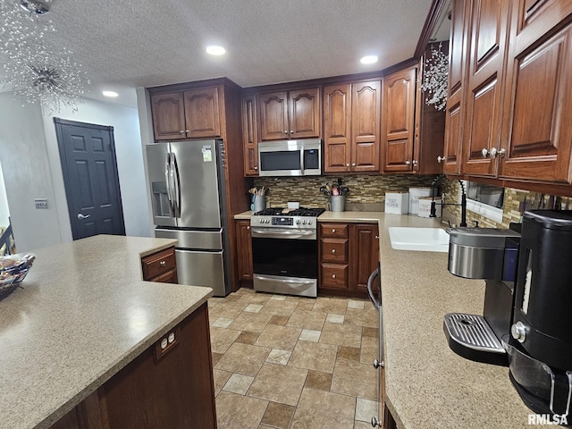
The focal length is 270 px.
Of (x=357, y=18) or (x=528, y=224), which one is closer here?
(x=528, y=224)

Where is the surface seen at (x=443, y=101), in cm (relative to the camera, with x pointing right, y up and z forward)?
(124, 89, 217)

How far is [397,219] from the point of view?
109 inches

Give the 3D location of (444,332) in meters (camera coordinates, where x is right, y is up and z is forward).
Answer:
(0.50, -0.37, 0.87)

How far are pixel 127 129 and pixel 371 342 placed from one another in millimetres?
4416

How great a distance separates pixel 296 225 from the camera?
2.96 m

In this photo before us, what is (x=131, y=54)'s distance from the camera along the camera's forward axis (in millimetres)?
2270

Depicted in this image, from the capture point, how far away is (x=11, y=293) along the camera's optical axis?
1243 millimetres

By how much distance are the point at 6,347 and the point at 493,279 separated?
56.5 inches

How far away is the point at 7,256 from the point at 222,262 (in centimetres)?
192

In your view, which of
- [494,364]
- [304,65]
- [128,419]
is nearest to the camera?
[494,364]

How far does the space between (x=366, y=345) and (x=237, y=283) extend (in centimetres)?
168

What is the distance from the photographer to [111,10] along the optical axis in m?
1.67

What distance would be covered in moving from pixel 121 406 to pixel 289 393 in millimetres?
1180

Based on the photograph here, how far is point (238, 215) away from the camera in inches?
127

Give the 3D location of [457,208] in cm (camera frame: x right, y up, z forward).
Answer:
(140, 5, 225)

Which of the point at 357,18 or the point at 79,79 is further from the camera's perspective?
the point at 79,79

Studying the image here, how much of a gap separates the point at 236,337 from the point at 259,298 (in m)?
0.74

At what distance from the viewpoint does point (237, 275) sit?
131 inches

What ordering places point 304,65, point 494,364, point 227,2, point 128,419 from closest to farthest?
point 494,364
point 128,419
point 227,2
point 304,65

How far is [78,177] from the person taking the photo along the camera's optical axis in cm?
356

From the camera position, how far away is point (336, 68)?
107 inches

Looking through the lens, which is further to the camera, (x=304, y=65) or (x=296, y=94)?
(x=296, y=94)
